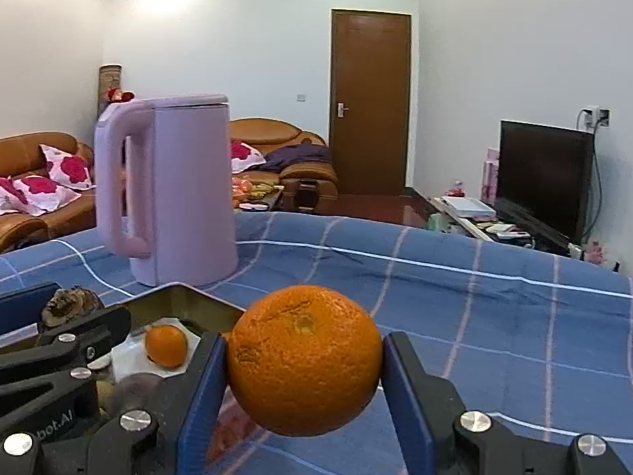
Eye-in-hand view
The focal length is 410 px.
What depth would a depth sensor at the camera report for the large orange at <305, 349>? [centimeters]

Around 10.2 cm.

Would you say the large orange at <305, 349> is wider than 7 cm?

Nope

